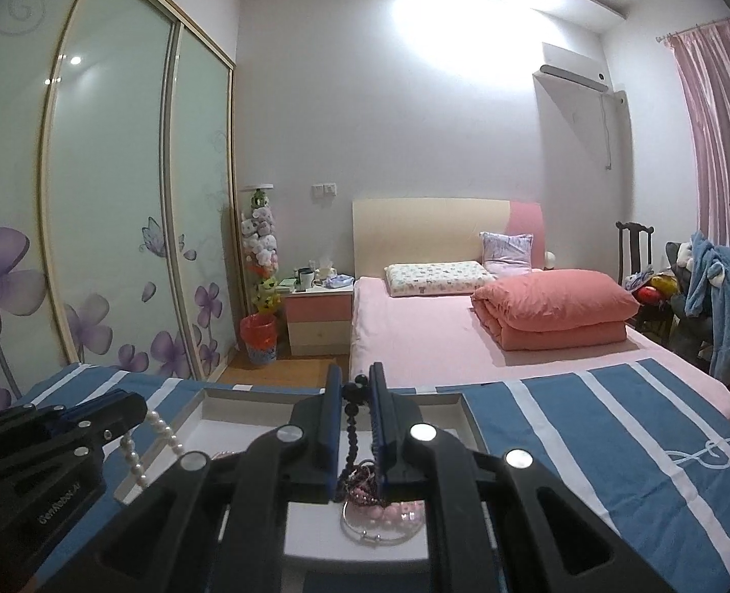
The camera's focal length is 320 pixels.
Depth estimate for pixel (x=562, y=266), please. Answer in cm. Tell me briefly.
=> From where the picture was taken, pixel (x=562, y=266) is about 229.9 cm away.
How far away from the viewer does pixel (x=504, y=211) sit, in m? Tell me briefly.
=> Pixel (x=504, y=211) lies at roughly 2.131 m from the camera.
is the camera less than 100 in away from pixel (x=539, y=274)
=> Yes.
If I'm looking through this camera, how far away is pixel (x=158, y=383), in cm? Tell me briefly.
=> The camera is separated from pixel (x=158, y=383) by 41.5 cm.
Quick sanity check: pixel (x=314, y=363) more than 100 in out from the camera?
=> No.
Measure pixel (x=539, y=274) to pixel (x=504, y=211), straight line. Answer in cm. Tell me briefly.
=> Pixel (x=539, y=274) and pixel (x=504, y=211) are 101.8 cm apart.
